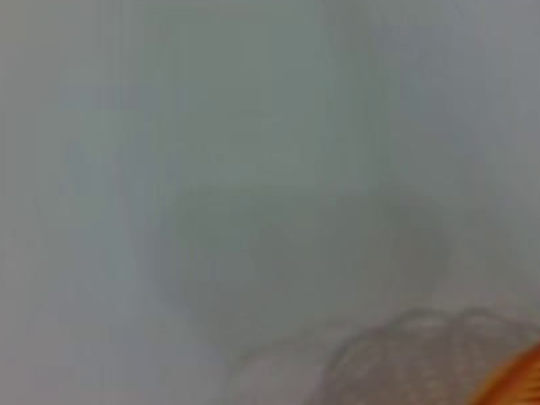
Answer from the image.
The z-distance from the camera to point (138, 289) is 21cm.
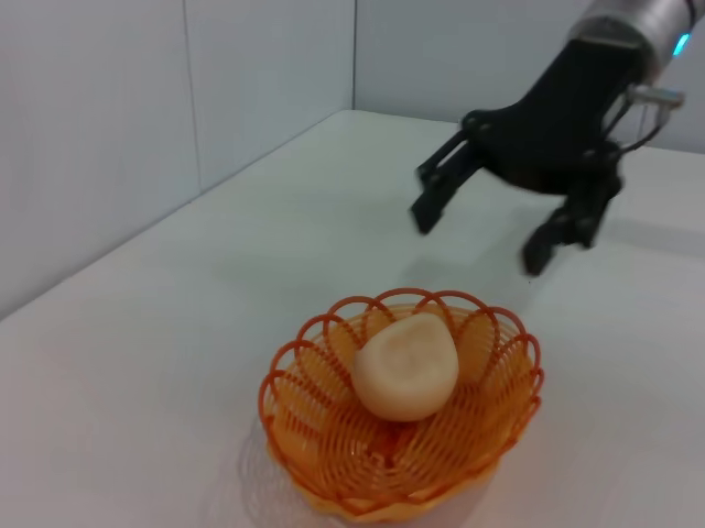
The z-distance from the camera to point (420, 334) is 37cm.
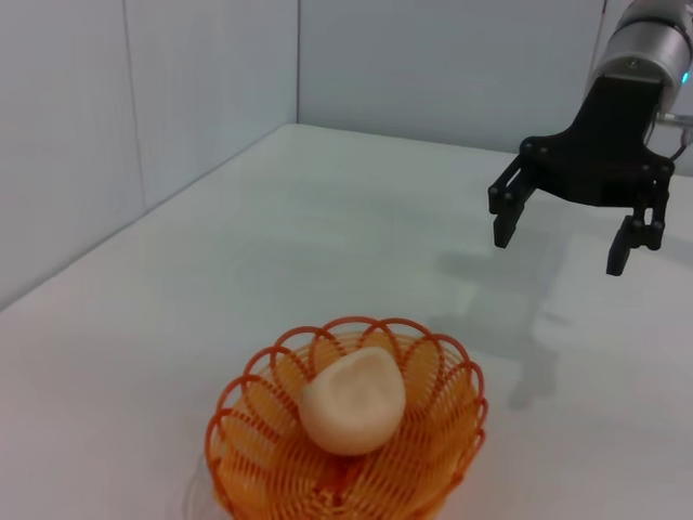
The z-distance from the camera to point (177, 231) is 61cm.
